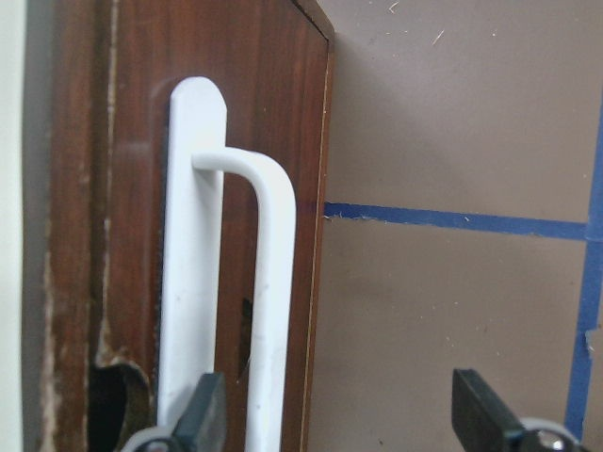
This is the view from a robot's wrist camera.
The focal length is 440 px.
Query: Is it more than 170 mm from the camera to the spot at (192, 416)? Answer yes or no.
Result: No
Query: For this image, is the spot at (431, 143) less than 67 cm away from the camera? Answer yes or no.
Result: Yes
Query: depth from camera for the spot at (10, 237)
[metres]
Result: 0.099 m
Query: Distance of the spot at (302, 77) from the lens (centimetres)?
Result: 23.5 cm
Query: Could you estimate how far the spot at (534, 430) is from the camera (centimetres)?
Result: 10.9 cm
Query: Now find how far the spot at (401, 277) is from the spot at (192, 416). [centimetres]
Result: 18.5 cm
